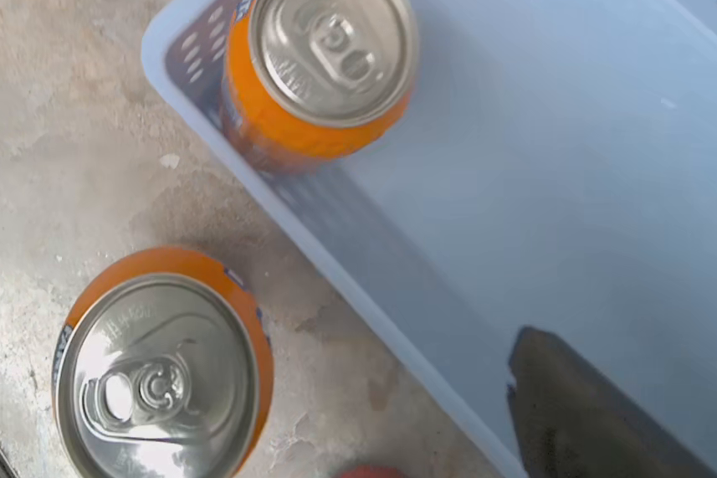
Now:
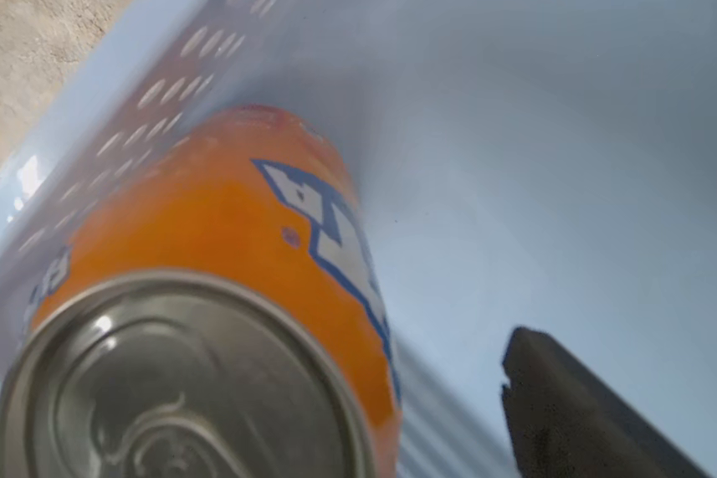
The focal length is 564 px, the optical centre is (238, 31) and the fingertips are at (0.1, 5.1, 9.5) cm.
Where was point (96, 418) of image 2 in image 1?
[294, 19]
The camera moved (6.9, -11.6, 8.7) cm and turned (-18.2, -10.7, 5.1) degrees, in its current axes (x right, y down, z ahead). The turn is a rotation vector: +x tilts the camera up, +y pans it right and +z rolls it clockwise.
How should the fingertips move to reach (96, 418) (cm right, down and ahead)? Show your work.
Match in image 1: (294, 19)
Lens distortion: small
Without the rotation = (294, 19) rotated by (18.2, 10.7, -5.1) degrees = (402, -183)
Parallax in y = -183 − 418 = -601 px
Pixels from centre = -183 − 31 = -214 px
Depth = (focal length × move down − pixels from centre × move ahead) ÷ parallax = (564 × (-11.6) − (-214) × 8.7) ÷ (-601) = (-6542.4 − (-1861.8)) ÷ (-601) = -4680.6 ÷ (-601) = 7.8 cm
Right of the camera ≈ -1.9 cm
Down from the camera ≈ 5.0 cm
From the fingertips = (right, down, depth) − fingertips = (-1.9, 5.0, 7.8) − (0.1, 5.1, 9.5) = (-2.0, -0.1, -1.7) cm
Between the fingers? yes
